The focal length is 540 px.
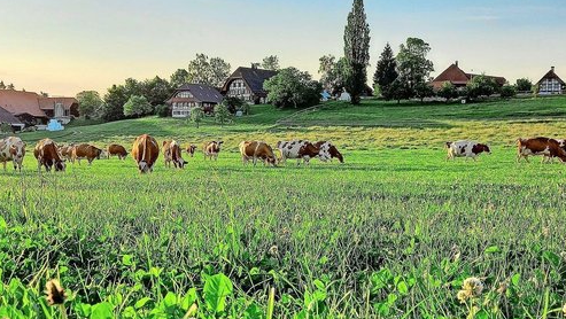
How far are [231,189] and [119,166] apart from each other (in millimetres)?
17668

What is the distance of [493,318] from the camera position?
2508 mm

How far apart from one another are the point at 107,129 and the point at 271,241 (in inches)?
2974

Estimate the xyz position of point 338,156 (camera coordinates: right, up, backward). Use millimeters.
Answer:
(3091, 161, -30374)

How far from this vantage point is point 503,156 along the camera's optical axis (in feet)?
107

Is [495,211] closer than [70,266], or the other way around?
[70,266]

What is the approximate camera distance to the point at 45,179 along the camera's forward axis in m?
15.1

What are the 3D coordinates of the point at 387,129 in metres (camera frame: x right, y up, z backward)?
(10.87, 3.17, -56.44)

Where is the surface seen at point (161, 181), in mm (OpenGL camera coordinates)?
(-3380, -622, -14906)

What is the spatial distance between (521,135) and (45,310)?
49.7 metres

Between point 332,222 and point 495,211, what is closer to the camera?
point 332,222

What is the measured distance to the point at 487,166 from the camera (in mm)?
23848

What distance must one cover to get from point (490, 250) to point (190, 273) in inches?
97.2

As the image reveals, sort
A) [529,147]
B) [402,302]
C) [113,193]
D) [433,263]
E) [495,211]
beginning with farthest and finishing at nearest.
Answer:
1. [529,147]
2. [113,193]
3. [495,211]
4. [433,263]
5. [402,302]

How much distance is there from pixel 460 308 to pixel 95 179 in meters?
15.2

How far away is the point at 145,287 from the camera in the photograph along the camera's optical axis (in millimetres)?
3970

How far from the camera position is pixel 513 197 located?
424 inches

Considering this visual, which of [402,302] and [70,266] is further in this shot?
[70,266]

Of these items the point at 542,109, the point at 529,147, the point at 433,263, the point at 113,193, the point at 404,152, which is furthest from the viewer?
the point at 542,109

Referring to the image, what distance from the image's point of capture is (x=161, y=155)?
40.8m

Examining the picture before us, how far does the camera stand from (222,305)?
8.30 feet

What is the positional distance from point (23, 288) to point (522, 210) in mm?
7533

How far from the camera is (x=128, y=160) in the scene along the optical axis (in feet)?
123
